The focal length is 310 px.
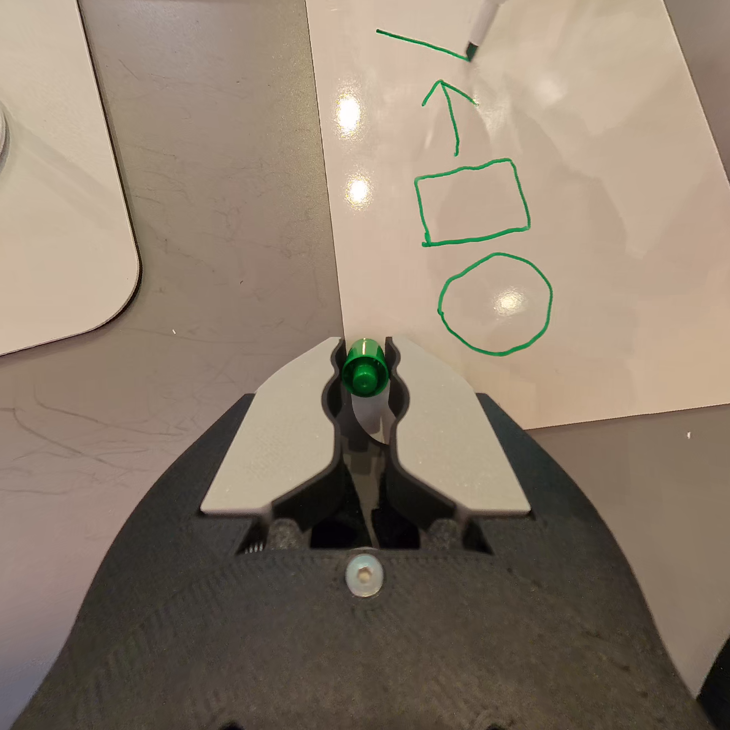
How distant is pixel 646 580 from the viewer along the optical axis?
136mm

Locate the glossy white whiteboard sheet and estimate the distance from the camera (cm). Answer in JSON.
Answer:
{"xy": [612, 237], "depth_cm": 16.5}

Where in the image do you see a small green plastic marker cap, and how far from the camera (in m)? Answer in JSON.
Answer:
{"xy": [364, 373], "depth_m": 0.113}

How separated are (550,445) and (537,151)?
0.160 metres

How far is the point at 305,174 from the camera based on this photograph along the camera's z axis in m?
0.161

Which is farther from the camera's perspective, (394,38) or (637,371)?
(394,38)

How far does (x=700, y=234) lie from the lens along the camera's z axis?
16.9cm

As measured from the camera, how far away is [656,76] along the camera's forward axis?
18.6 centimetres

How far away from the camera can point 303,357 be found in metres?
0.109

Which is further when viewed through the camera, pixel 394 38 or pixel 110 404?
pixel 394 38

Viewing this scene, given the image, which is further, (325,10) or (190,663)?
(325,10)

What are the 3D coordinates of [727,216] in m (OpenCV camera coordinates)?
(0.204, -0.084, 0.172)

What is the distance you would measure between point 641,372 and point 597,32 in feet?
0.698

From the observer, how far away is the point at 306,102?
16.8cm

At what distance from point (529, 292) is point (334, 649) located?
6.44 inches

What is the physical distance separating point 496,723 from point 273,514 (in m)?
0.045

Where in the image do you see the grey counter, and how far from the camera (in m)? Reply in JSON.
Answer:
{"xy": [221, 189], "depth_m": 0.156}

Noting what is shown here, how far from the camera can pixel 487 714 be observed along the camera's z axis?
0.121ft

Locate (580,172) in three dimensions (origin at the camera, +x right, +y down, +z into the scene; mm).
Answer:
(120, -107, 171)

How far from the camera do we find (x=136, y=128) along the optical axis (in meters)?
0.158
